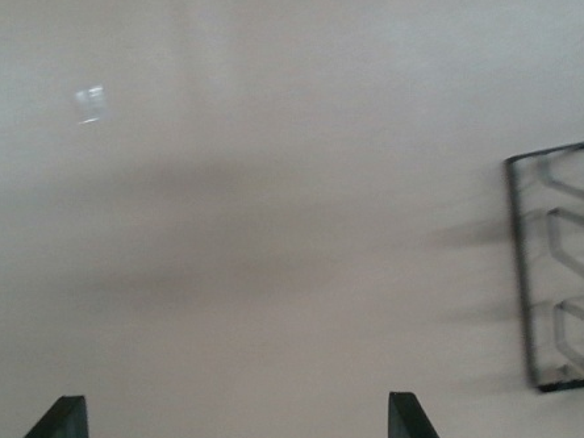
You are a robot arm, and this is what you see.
please estimate depth for the point at [282, 436]
Round it.
=> about 51 centimeters
what is distance between the point at [58, 82] and the point at [63, 408]
Round it.
=> about 37 centimeters
Calculate the distance from the point at [270, 388] to the point at [518, 130]. Round it.
=> about 33 centimeters
How far from the camera would you say the point at [188, 76] is? Round it.
=> about 43 centimeters
